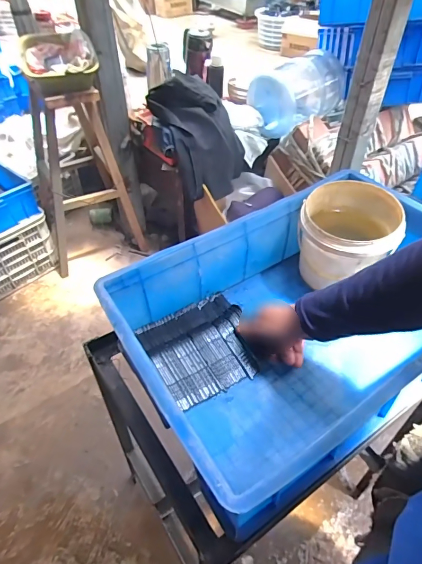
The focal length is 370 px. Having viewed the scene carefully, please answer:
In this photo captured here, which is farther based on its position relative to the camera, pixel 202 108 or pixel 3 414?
pixel 202 108

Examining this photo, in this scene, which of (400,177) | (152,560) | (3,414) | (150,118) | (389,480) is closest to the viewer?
(389,480)

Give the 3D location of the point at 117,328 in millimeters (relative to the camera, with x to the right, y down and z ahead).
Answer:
(-117, 58, 465)

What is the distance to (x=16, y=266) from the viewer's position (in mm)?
1598

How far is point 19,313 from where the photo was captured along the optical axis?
1.550m

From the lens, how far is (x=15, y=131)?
6.230 ft

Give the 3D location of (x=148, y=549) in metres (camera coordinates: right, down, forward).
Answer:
(-0.160, 0.687, 0.955)

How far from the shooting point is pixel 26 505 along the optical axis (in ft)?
3.356

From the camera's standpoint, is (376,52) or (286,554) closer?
(286,554)

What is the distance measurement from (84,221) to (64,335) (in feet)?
2.260

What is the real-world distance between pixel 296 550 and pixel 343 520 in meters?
0.156

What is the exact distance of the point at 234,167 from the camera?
4.892 ft

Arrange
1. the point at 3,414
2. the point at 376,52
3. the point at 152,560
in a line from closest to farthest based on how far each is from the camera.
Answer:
the point at 152,560 → the point at 376,52 → the point at 3,414

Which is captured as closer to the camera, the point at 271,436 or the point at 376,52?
the point at 271,436

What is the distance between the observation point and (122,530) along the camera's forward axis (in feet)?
3.232

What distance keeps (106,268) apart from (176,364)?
1.303 meters

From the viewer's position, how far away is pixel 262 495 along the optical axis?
1.075 feet

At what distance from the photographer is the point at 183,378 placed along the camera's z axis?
1.828ft

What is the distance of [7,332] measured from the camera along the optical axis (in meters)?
1.482

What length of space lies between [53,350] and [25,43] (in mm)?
1068

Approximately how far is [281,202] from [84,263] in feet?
4.411

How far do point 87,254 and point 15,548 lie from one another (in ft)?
3.964

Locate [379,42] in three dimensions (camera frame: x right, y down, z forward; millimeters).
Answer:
(483, -685, 1064)
